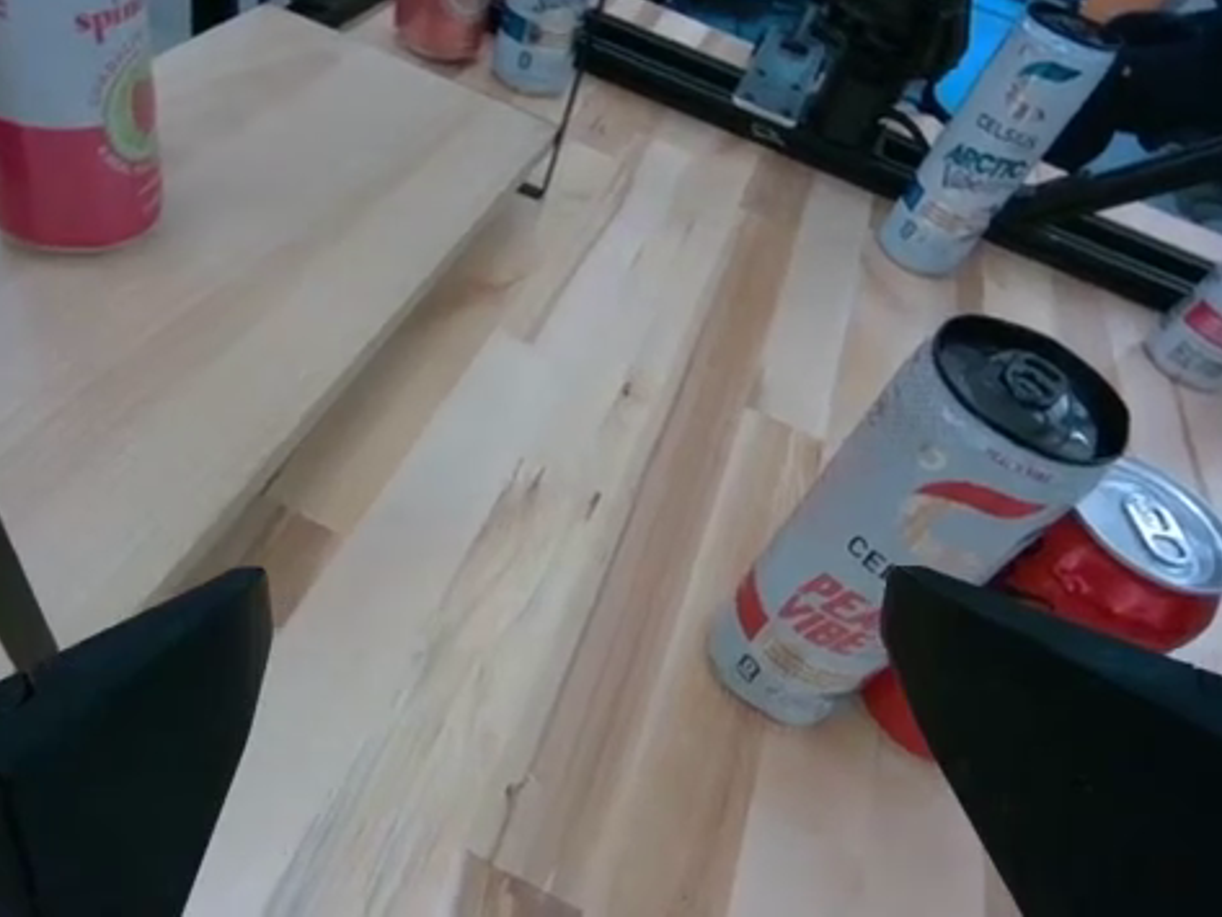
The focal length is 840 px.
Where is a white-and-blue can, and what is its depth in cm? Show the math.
Pixel: (548, 50)
Endpoints: (500, 29), (571, 43)
Size in the image = sqrt((571 - 500)**2 + (43 - 29)**2) = 72 px
Actual size ~ 5.1 cm
Depth = focal length * actual size / size in the image = 840 * 5.1 / 72 = 59.5 cm
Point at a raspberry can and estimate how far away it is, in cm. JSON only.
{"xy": [47, 50], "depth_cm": 27.2}
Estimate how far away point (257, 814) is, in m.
0.256
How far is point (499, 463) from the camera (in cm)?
37.0
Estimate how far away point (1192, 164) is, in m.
0.549
